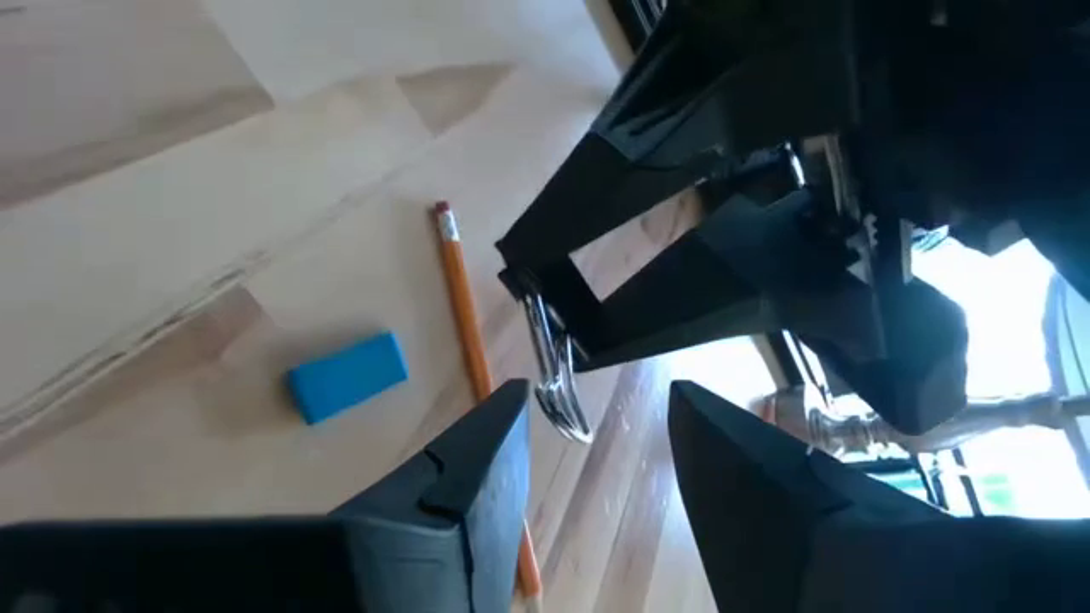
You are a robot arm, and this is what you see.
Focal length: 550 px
In the depth comparison of the blue eraser and the pencil, the closer one is the blue eraser.
Width-wise, the blue eraser comes in at 1.9cm.
